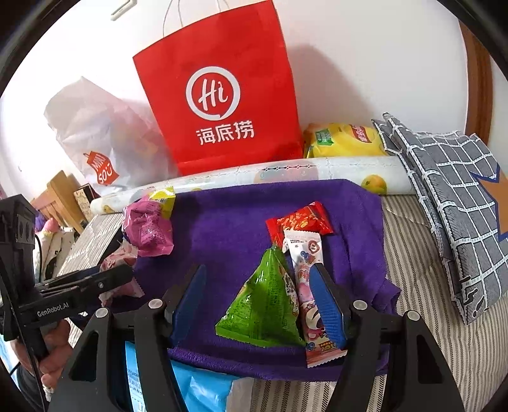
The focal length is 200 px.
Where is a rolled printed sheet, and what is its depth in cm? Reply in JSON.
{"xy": [286, 174], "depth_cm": 24.2}
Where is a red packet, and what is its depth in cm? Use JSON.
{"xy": [298, 220], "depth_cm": 19.5}
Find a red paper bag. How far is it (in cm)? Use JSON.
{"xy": [219, 92], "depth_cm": 22.5}
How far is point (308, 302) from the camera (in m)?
0.137
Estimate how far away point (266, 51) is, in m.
0.173
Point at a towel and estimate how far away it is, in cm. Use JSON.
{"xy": [222, 222], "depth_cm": 25.2}
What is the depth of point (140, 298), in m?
0.187
